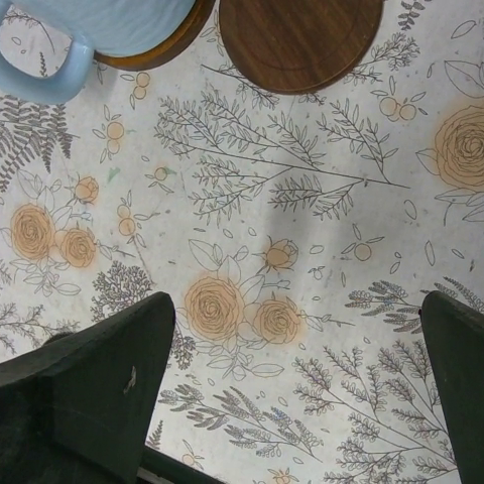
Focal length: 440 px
Q1. Are the gripper and the brown saucer @ column 296, row 42 aligned to within 0.9 cm? Write 1 for yes and 0 for no.
A1. 0

Q2. Is the target, the light-blue cup, left or right of where the fingers are?
A2. left

Q3. How far away along the pointing direction is the brown saucer @ column 296, row 42 from the gripper fingertips in centimetres?
A3. around 14.8 cm

Q4. What's the depth of the light-blue cup in this frame in centimetres?
A4. around 21.8 cm

